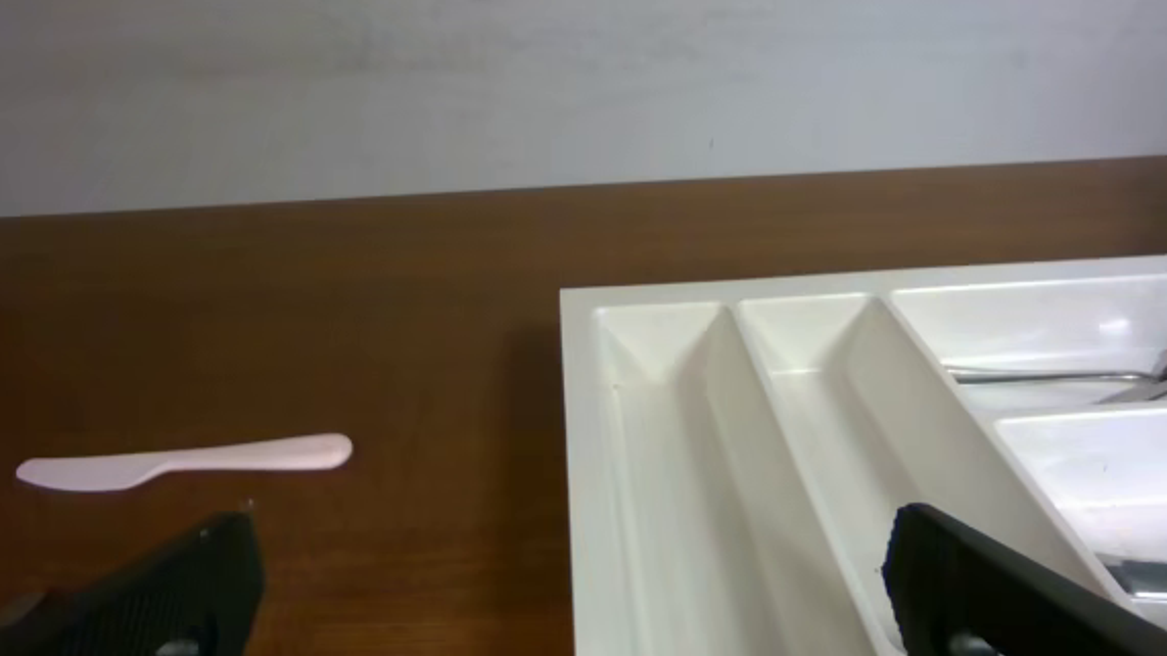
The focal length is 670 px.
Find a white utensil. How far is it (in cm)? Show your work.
Position in the image: (319, 450)
Endpoints: (21, 479), (349, 450)
Apparent size = sqrt((349 - 21)^2 + (479 - 450)^2) = 329 px
True size: about 17.0 cm
Depth = focal length * true size / apparent size = 670 * 17.0 / 329 = 34.6 cm
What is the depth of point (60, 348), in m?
0.433
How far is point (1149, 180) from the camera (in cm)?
58.0
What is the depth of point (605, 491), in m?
0.254
